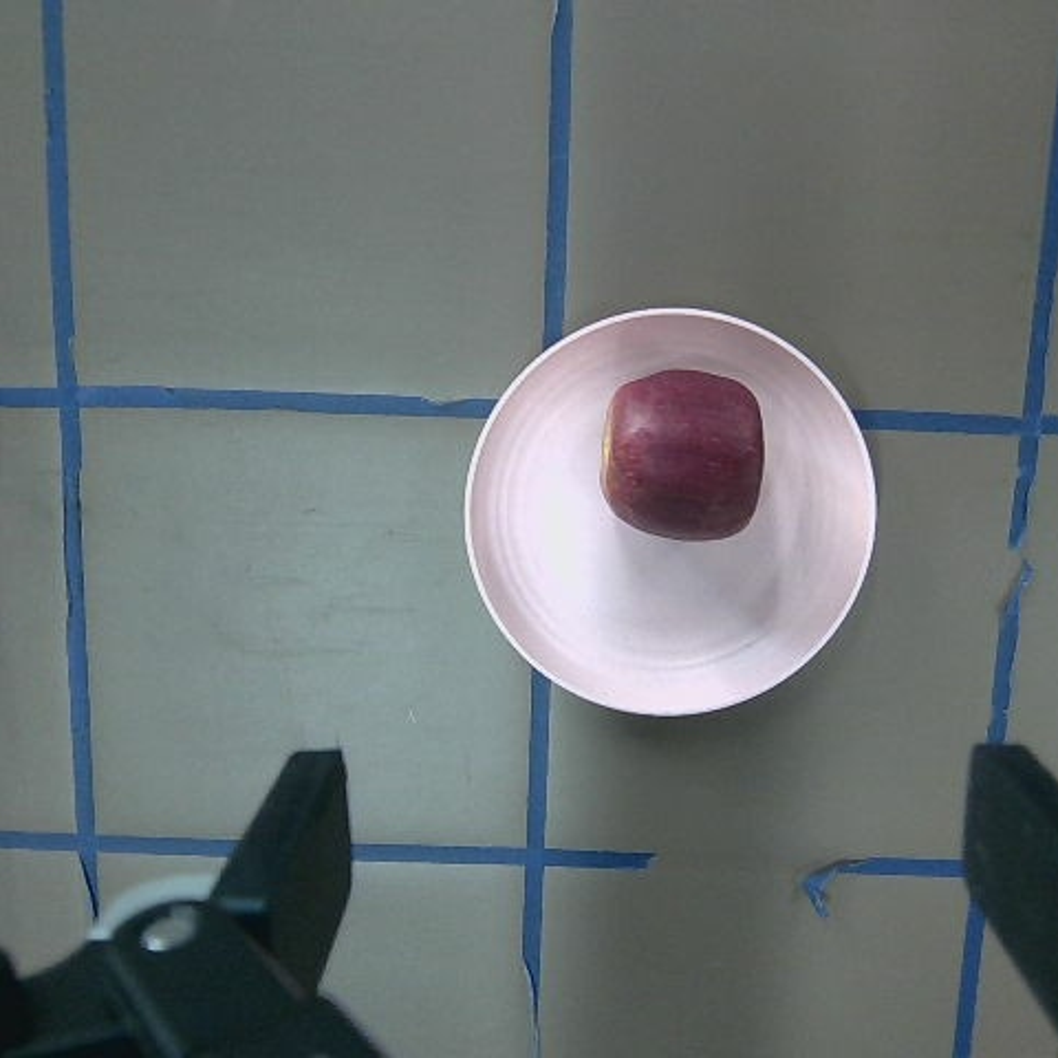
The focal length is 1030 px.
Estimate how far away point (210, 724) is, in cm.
53.6
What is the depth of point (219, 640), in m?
0.529
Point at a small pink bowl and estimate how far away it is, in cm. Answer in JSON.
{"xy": [653, 627], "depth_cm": 52.2}
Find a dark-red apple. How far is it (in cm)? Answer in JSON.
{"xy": [682, 446], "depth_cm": 43.2}
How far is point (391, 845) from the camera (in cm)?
54.8
